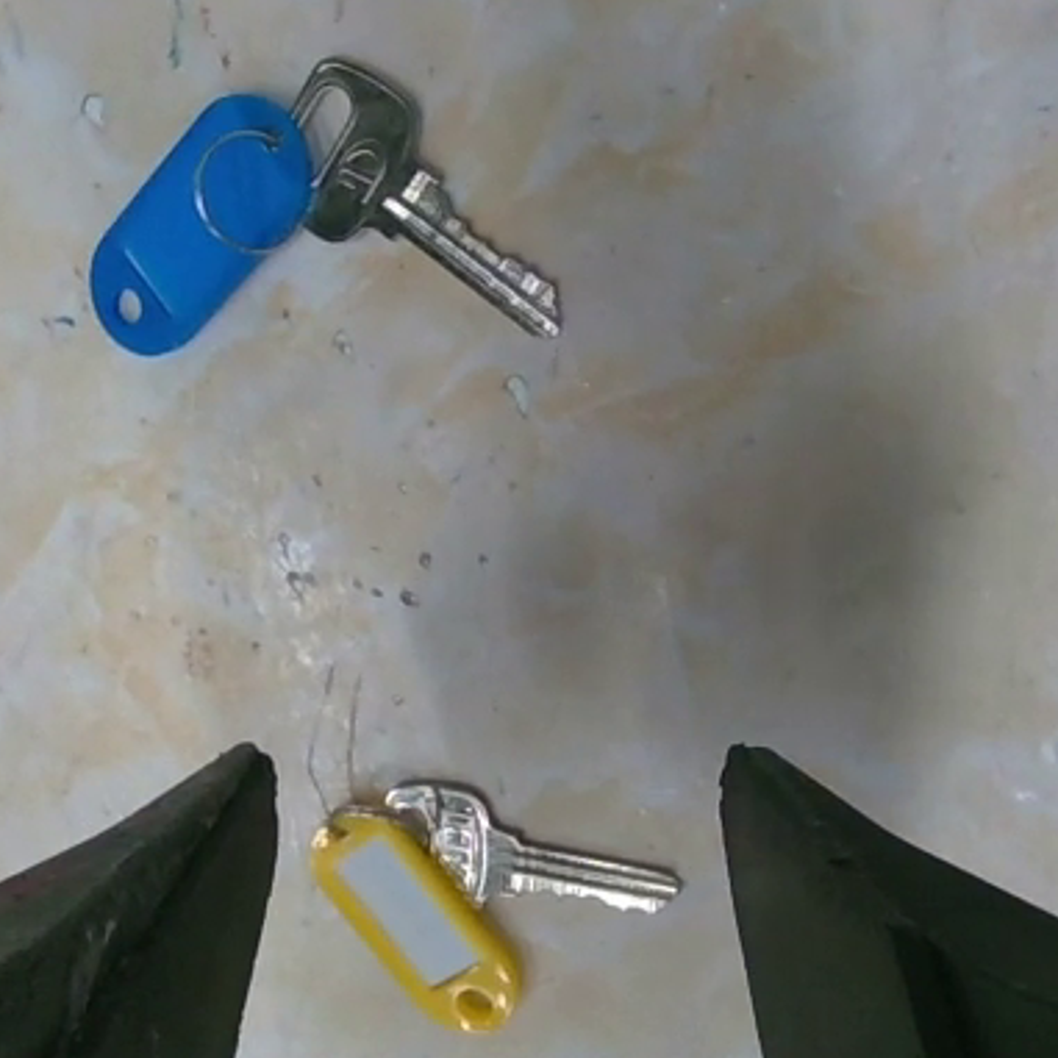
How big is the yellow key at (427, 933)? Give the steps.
Physical span ≈ 4.8 cm
Opposite edges: (331, 820), (504, 1023)
Apparent span = √((504 - 331)² + (1023 - 820)²) = 267 px
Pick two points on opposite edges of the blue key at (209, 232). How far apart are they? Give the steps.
Physical span ≈ 2.2 cm
Opposite edges: (148, 180), (252, 269)
Apparent span = √((252 - 148)² + (269 - 180)²) = 137 px
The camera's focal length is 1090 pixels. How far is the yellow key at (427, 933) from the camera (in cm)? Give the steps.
Distance from the camera = focal length × physical span / apparent span = 1090 × 4.8 / 267 = 19.6 cm
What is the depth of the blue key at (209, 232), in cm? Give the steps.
Distance from the camera = focal length × physical span / apparent span = 1090 × 2.2 / 137 = 17.5 cm
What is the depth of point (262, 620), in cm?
19.2
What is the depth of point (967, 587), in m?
0.156
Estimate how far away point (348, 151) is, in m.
0.163
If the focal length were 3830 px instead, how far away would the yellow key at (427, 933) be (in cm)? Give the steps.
Distance from the camera = focal length × physical span / apparent span = 3830 × 4.8 / 267 = 68.9 cm
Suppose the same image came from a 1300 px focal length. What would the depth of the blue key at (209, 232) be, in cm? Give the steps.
Distance from the camera = focal length × physical span / apparent span = 1300 × 2.2 / 137 = 20.9 cm
